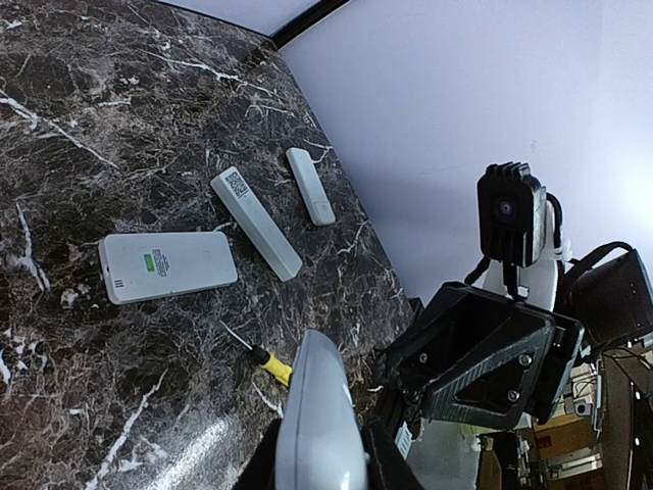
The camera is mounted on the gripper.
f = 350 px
What's the distance to point column 228, row 56 from the camera position? 52 cm
How far off is point column 463, row 263 from whoever took this picture? 75 cm
From this vantage point, how far off is point column 333, row 33? 72 cm
